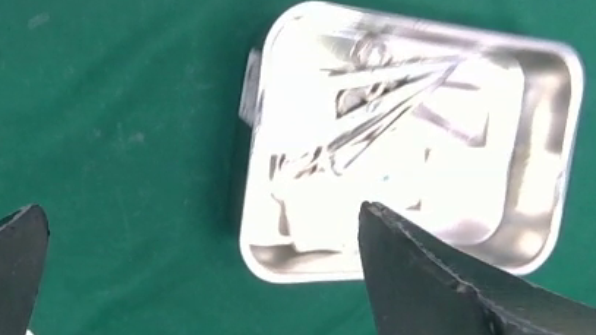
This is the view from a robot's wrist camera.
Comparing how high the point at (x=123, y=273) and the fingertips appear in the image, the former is lower.
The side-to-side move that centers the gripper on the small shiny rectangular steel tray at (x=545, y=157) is 23.4 cm to the right.
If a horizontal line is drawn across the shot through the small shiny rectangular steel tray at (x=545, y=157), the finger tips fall below it.
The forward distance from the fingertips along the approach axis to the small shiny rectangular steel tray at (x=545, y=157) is 17.0 cm.
